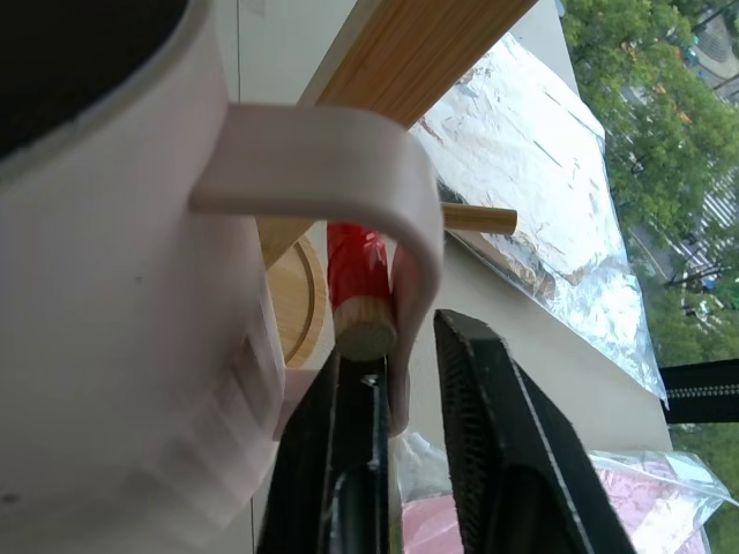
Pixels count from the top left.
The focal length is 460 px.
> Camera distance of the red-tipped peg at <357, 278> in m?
0.076
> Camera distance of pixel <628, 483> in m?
0.329
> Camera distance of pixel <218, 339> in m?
0.075
